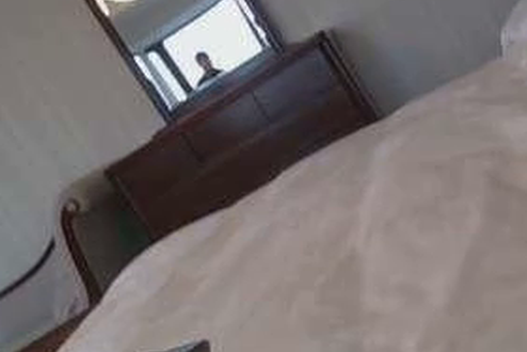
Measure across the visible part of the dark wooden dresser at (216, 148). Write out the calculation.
Real size ≈ 114.5 cm
Edges: (129, 200), (350, 71)
Size in the image = √((350 − 129)² + (200 − 71)²) = 256 px
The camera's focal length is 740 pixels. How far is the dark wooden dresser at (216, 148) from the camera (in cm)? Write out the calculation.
Distance = focal length × real size / size in the image = 740 × 114.5 / 256 = 331.0 cm
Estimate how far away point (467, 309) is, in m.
0.508
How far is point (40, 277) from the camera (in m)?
3.771
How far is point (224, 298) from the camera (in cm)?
89.0
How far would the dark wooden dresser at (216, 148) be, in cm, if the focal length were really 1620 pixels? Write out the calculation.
Distance = focal length × real size / size in the image = 1620 × 114.5 / 256 = 724.6 cm
